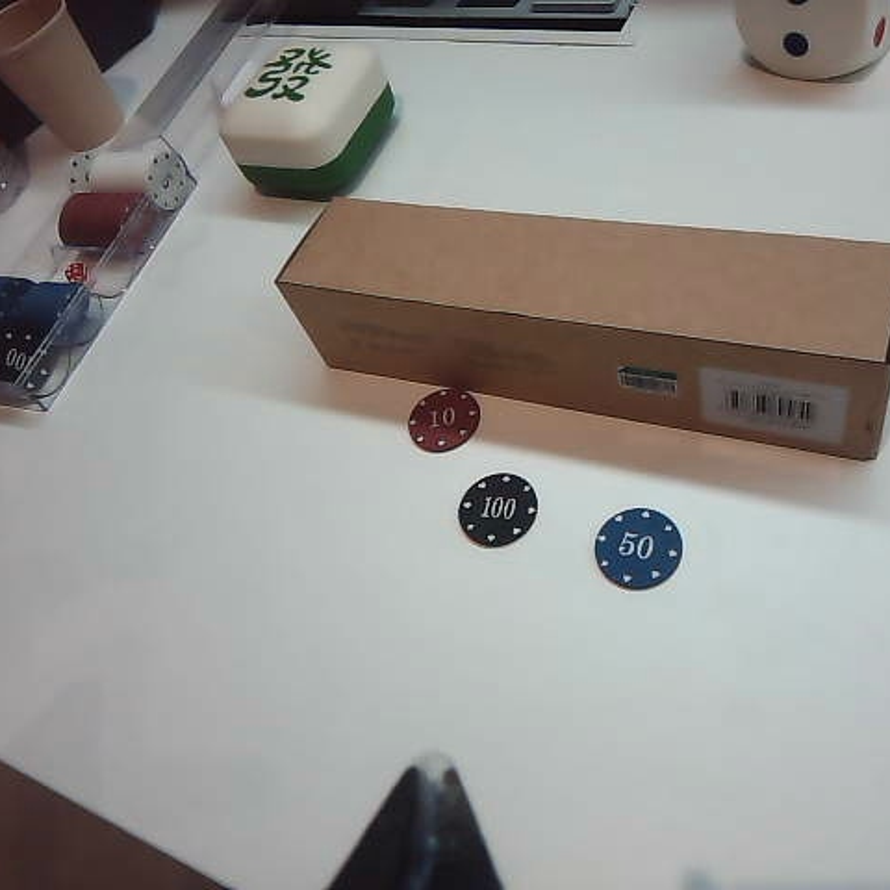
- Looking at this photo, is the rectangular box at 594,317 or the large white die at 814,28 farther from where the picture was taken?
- My answer is the large white die.
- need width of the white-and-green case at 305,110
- Somewhere near 0.110m.
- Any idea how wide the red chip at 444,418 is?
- About 0.039m across.
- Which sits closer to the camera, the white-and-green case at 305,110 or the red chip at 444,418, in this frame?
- The red chip is closer to the camera.
